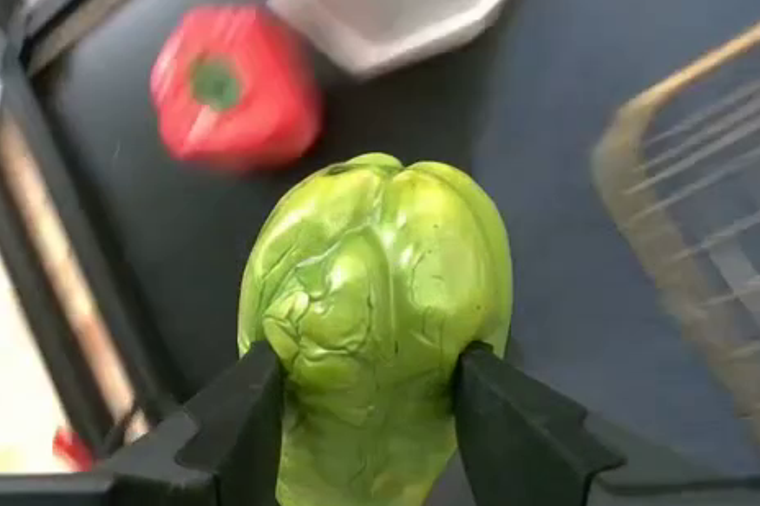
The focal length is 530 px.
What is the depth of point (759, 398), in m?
0.243
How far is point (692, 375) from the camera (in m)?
0.250
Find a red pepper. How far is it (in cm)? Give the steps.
Position in the image: (233, 87)
Endpoints: (219, 7), (247, 168)
Span in the image = √((247 − 219)² + (168 − 7)²) = 163 px
Actual span ≈ 7.8 cm
Depth = focal length × actual span ÷ span in the image = 530 × 7.8 ÷ 163 = 25.4 cm
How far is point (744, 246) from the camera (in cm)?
24.4
